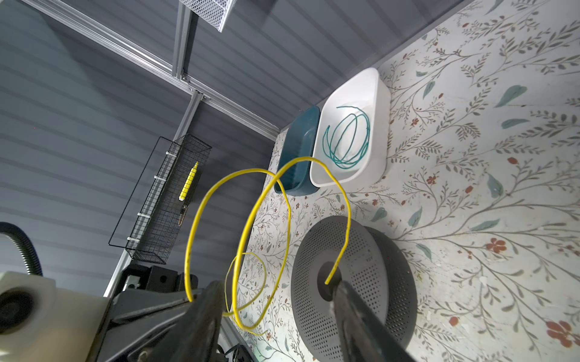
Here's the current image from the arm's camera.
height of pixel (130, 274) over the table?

32.8 centimeters

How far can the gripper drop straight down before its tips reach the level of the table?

26.7 centimeters

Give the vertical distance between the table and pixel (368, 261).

6.6 centimeters

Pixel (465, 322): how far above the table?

0.0 centimeters

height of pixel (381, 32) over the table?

3.6 centimeters

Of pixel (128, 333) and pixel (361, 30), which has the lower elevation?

Pixel (361, 30)

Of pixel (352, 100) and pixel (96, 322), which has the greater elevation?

Pixel (96, 322)

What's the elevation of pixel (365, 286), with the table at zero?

6.6 centimeters

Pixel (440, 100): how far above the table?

0.0 centimeters

